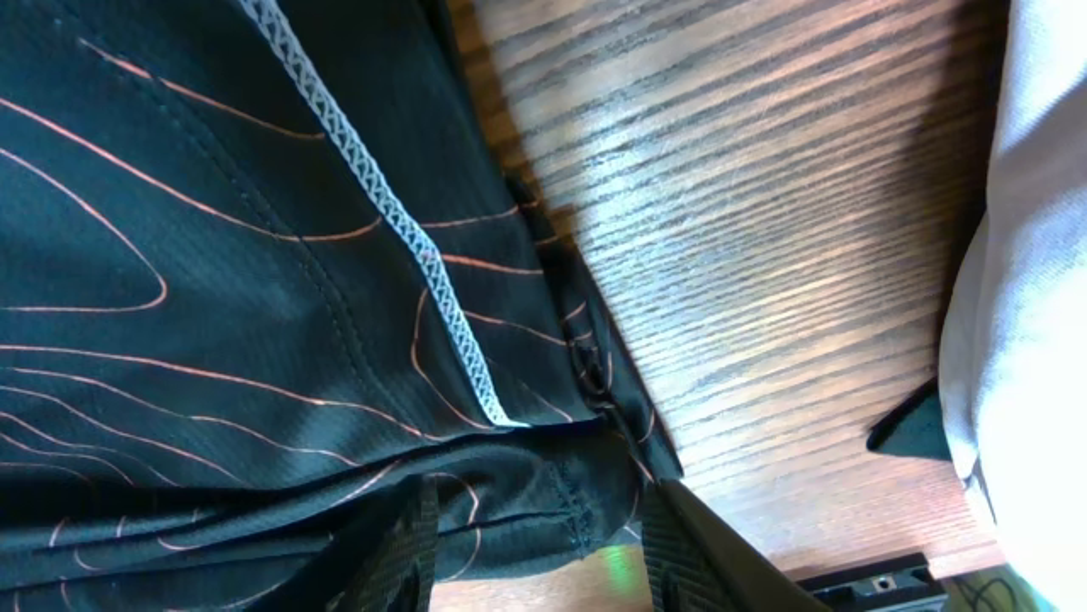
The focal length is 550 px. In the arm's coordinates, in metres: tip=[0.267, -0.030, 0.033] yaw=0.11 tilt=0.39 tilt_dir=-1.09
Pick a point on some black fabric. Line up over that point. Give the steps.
Black fabric: pixel (228, 407)
Where the gripper would land: (520, 390)
Gap right in the picture ≈ -0.060 m
Gap up in the picture ≈ -0.004 m
Picture right, in the arm's axes = (cos(yaw), sin(yaw)) = (cos(0.11), sin(0.11)) = (0.994, 0.110)
Picture up, in the arm's axes = (-sin(yaw), cos(yaw)) = (-0.110, 0.994)
Move = gap right * picture right + gap up * picture up = -0.060 * (0.994, 0.110) + (-0.004) * (-0.110, 0.994) = (-0.059, -0.011) m
Target = tip + move = (0.267, -0.030) + (-0.059, -0.011) = (0.208, -0.041) m
Distance to move = sqrt((-0.059)^2 + (-0.011)^2) = 0.060 m
Lined up before moving (within 0.02 m)? 0.060 >= 0.02, so no
